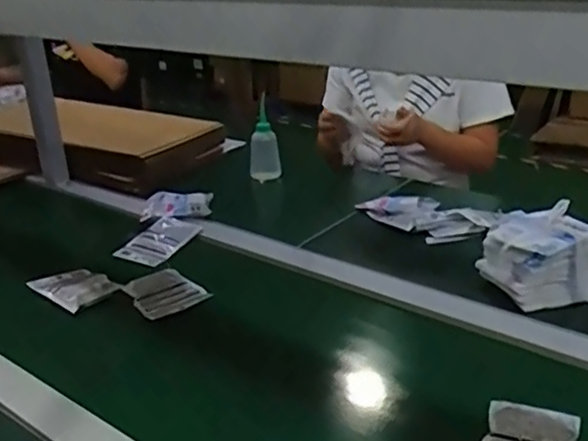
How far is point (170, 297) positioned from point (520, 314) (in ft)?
1.61

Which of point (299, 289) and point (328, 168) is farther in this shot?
point (328, 168)

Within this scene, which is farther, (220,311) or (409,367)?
(409,367)

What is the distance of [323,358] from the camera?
1.06m

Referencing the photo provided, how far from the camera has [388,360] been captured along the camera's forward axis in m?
1.11

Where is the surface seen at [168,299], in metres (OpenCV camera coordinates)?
(-0.179, 0.113, 0.926)

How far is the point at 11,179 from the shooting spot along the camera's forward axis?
1.42 metres

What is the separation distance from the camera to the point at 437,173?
1515 millimetres

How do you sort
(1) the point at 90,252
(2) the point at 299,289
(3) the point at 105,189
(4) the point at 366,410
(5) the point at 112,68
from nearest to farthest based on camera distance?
(2) the point at 299,289, (4) the point at 366,410, (3) the point at 105,189, (1) the point at 90,252, (5) the point at 112,68

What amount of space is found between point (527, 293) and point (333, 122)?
2.027ft

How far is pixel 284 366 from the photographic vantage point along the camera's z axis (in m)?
1.03

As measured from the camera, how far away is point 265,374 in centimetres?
101.1

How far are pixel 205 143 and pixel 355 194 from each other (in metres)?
0.36

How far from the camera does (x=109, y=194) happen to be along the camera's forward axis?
1312 millimetres

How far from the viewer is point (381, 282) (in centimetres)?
102.1

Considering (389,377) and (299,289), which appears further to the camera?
(389,377)

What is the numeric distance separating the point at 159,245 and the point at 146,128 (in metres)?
0.46

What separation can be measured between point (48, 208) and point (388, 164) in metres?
0.75

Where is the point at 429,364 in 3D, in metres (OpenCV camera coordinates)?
(0.234, 0.249, 1.111)

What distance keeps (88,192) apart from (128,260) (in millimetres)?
346

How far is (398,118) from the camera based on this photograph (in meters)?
1.35

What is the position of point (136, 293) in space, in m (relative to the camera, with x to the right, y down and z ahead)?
(-0.234, 0.108, 0.962)

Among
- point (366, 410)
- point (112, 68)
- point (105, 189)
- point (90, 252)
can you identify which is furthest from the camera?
point (112, 68)
